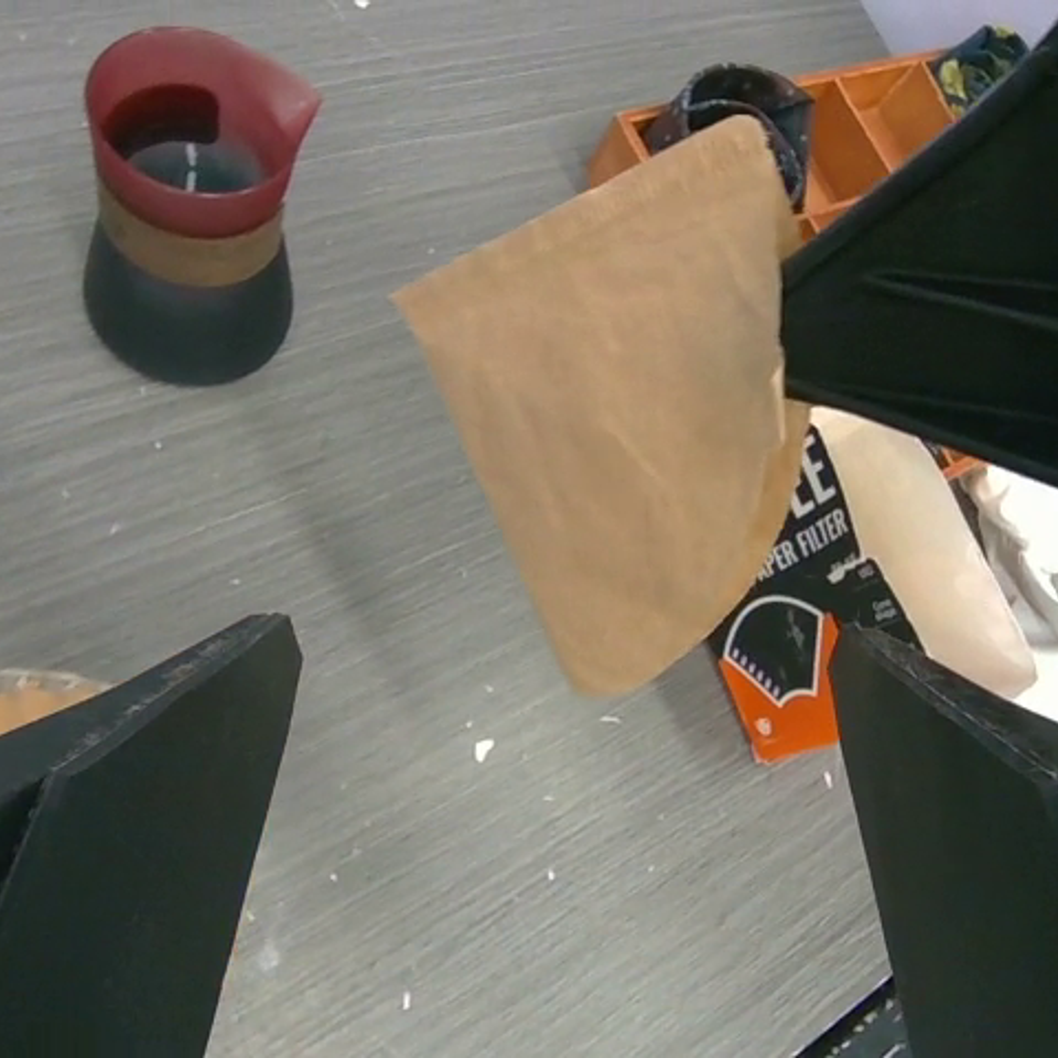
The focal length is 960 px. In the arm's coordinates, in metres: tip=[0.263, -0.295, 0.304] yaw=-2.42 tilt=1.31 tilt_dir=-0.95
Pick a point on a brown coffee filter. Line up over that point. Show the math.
Brown coffee filter: pixel (596, 325)
Spot straight below the gripper: (307, 836)
Gap right in the image ≈ 0.014 m
Gap up in the image ≈ 0.075 m
Image right, in the arm's axes = (cos(yaw), sin(yaw)) = (cos(-2.42), sin(-2.42)) = (-0.751, -0.661)
Image up, in the arm's axes = (-sin(yaw), cos(yaw)) = (0.661, -0.751)
Move = gap right × image right + gap up × image up = 0.014 × (-0.751, -0.661) + 0.075 × (0.661, -0.751) = (0.039, -0.066) m
New position = tip + move = (0.263, -0.295) + (0.039, -0.066) = (0.302, -0.361) m
Distance to move = √(0.039² + (-0.066)²) = 0.077 m
Lined up already (within 0.02 m)? 0.077 ≥ 0.02, so no
